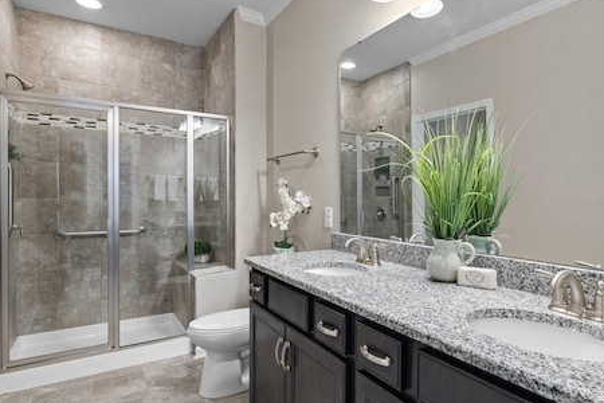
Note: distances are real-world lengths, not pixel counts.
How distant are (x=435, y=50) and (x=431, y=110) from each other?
26 centimetres

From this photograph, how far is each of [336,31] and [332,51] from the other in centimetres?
11

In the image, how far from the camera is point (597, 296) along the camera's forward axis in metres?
0.87

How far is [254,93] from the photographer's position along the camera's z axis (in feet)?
10.4

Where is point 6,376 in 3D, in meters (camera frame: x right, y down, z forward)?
(-1.78, 1.08, 2.51)

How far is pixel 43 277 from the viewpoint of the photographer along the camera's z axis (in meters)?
3.09

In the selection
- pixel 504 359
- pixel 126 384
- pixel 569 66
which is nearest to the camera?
pixel 504 359

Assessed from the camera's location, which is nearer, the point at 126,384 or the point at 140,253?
the point at 126,384

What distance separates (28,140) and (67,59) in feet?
2.97

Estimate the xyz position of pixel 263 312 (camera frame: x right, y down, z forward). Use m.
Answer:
(-0.16, 0.50, 1.70)

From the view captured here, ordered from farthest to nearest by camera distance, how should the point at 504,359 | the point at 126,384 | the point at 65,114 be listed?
the point at 65,114
the point at 126,384
the point at 504,359

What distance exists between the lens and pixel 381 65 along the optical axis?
1895mm

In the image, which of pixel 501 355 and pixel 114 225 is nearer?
pixel 501 355

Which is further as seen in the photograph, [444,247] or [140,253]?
[140,253]

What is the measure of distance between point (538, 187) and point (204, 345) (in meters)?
1.94

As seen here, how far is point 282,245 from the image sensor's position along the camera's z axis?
255 centimetres

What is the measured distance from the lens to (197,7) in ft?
10.3

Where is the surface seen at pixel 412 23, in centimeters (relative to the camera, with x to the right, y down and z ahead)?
(51, -81, 170)

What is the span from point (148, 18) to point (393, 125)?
255 centimetres

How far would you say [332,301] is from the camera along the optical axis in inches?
46.5

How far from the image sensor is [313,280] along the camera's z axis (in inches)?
54.3

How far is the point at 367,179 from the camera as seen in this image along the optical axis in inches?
78.3

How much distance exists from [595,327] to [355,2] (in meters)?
1.96
